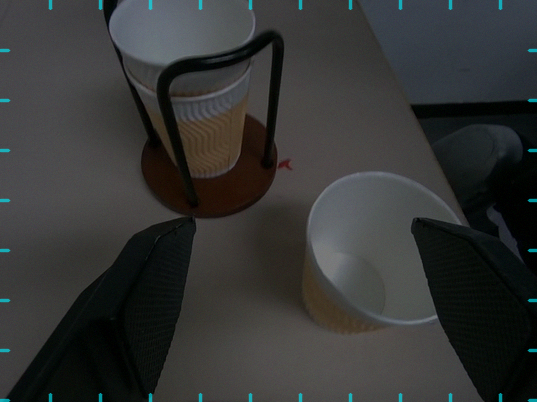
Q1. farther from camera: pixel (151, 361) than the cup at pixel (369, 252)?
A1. No.

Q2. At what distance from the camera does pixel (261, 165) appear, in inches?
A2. 10 inches.

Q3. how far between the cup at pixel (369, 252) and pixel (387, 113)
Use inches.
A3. 6 inches.

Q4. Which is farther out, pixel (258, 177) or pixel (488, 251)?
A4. Pixel (258, 177).

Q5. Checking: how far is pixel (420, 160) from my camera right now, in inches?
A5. 11 inches.

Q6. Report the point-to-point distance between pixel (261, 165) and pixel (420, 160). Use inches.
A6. 6 inches.

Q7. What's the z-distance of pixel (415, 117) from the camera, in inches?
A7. 12 inches.

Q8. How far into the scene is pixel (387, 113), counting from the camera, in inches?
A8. 12 inches.

